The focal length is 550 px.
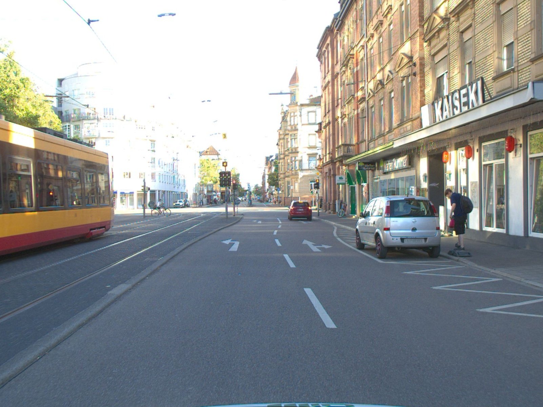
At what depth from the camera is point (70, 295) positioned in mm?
8399

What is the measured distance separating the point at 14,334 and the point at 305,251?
417 inches

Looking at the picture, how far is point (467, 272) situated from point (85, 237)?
13.9 meters

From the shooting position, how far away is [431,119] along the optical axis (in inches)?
816

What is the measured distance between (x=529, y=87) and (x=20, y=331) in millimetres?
11685

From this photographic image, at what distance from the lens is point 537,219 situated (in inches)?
603

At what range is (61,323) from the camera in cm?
645

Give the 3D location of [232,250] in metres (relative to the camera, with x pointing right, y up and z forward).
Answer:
(-1.14, -1.33, 16.23)

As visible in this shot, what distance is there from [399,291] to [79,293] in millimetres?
5187

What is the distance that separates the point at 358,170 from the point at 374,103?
5607mm

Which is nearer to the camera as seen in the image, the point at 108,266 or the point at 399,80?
the point at 108,266

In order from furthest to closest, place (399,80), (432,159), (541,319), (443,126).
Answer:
(399,80)
(432,159)
(443,126)
(541,319)

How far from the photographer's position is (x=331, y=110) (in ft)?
168

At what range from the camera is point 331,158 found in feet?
168

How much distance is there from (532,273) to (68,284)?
29.5 ft

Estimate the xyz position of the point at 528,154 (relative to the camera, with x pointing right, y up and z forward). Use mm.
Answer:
(7244, 1322, 15265)

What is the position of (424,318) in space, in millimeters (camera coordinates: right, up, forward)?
(1972, -1423, 7055)

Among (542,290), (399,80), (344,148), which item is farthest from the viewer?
(344,148)

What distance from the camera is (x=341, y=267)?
1248cm

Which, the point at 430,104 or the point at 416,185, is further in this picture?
the point at 416,185

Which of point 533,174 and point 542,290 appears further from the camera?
point 533,174

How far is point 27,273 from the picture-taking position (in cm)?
1118

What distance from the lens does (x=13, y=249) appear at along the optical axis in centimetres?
1325
